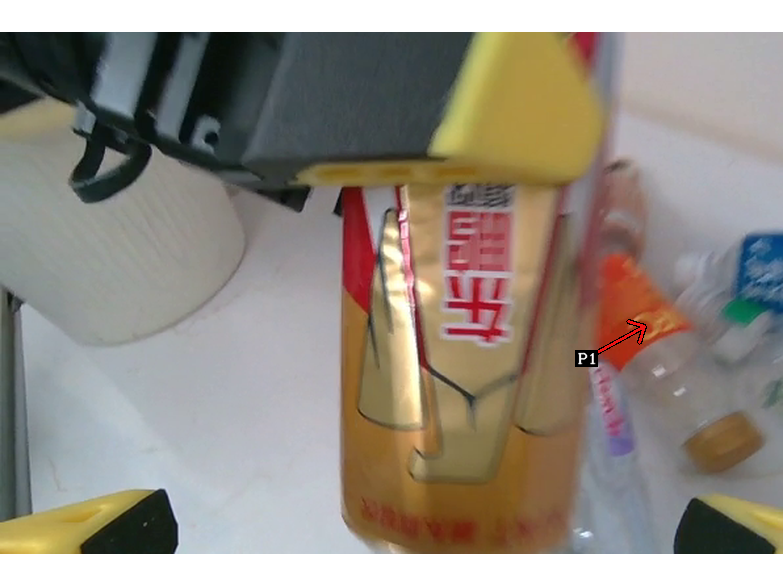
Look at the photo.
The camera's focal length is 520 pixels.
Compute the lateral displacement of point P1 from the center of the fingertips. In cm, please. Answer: Right 13.7 centimetres
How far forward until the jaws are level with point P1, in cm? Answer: 21.8 centimetres
